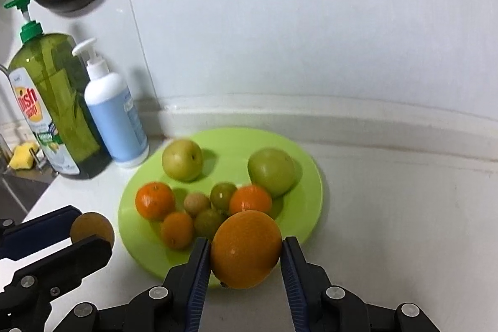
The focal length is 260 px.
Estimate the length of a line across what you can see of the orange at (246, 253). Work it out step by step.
True size ≈ 3.6 cm
Endpoints: (246, 210), (246, 288)
Size in the image = 288 - 210 = 78 px
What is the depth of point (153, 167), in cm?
31.3
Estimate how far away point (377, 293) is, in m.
0.180
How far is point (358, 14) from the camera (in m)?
0.224
